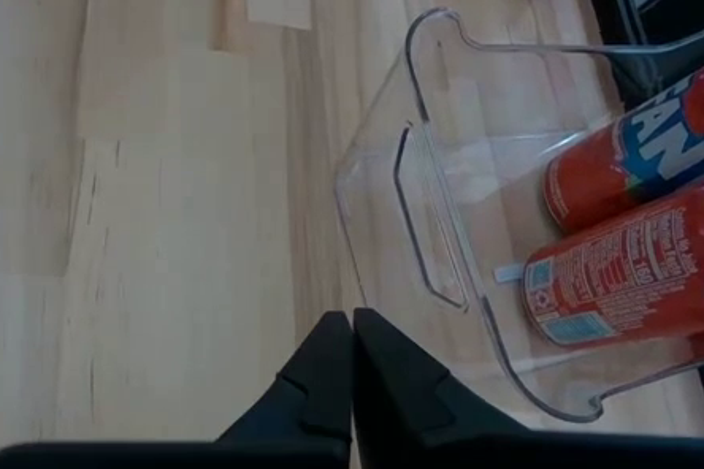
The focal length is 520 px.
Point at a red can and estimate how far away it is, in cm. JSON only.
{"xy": [674, 273], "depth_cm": 21.7}
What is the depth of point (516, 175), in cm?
34.4
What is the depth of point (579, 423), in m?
0.295
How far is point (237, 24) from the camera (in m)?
0.317
